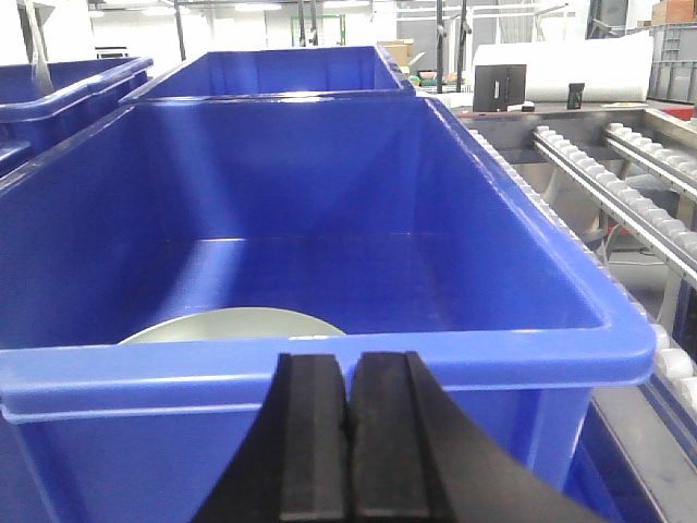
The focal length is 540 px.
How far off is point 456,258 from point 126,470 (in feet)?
1.021

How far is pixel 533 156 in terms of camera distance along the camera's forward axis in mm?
1224

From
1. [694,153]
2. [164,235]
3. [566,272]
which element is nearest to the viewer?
[566,272]

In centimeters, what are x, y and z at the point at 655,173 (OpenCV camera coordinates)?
(56.6, -12.9, 100.0)

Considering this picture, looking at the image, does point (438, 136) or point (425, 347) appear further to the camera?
point (438, 136)

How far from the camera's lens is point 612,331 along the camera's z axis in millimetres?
207

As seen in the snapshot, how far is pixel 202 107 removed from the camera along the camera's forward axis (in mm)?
592

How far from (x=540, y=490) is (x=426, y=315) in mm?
427

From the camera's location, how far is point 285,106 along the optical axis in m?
0.597

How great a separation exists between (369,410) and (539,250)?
0.213 metres

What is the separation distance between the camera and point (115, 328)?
48.6 cm

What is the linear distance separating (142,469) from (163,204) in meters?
0.452

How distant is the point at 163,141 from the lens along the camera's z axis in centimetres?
60.3

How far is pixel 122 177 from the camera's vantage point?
54.1 centimetres

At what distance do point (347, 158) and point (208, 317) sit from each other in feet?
0.865

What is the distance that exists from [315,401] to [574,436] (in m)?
0.169

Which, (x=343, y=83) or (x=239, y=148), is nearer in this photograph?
(x=239, y=148)

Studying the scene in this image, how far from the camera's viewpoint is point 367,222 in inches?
25.59

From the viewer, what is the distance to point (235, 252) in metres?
0.621

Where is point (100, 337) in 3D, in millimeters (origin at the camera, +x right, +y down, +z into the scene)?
(-213, 81, 466)

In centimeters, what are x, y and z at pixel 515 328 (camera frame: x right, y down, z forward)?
(9.8, 5.0, 31.7)

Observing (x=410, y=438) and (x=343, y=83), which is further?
(x=343, y=83)

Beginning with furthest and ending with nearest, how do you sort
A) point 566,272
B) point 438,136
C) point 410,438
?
point 438,136
point 566,272
point 410,438
